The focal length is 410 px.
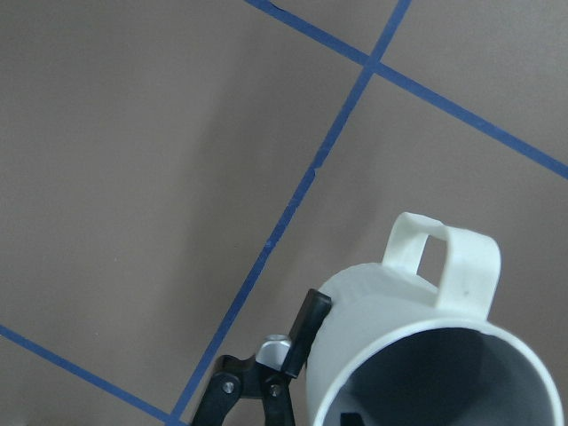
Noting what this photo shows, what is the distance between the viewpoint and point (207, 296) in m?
0.397

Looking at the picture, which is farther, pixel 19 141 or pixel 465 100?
pixel 19 141

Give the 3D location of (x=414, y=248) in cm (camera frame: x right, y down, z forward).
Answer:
(7.1, 1.8, 22.6)

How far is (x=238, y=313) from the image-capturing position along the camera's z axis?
397 mm

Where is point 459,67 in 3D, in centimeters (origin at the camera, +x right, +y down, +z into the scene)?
(15.0, -12.8, 35.5)

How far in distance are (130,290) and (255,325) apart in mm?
125

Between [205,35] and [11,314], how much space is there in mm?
332

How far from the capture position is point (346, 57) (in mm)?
359

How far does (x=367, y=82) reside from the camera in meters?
0.361

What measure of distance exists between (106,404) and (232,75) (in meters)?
0.347

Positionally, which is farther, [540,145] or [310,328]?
[540,145]

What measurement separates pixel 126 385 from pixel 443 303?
36.3 centimetres

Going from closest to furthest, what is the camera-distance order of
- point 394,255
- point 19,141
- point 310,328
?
point 310,328 → point 394,255 → point 19,141

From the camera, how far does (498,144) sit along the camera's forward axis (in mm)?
362

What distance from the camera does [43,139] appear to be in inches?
15.13

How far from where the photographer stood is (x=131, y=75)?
372 mm

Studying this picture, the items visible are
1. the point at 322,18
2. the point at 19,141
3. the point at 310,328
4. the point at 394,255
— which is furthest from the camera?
the point at 19,141

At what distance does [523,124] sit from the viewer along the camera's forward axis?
1.176 feet

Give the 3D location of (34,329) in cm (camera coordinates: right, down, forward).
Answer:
(-25.0, 11.4, 41.2)

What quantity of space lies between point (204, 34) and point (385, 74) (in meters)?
0.163

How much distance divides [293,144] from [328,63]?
0.249 feet

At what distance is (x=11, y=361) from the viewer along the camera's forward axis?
0.418 m

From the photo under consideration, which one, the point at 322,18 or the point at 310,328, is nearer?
the point at 310,328
